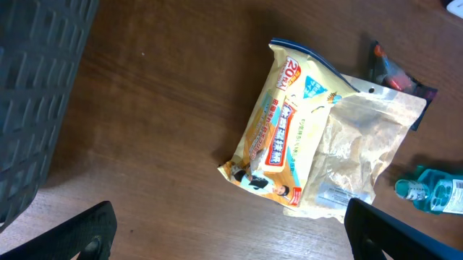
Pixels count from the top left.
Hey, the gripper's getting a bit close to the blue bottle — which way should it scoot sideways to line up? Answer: right
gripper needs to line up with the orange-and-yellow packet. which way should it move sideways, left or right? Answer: right
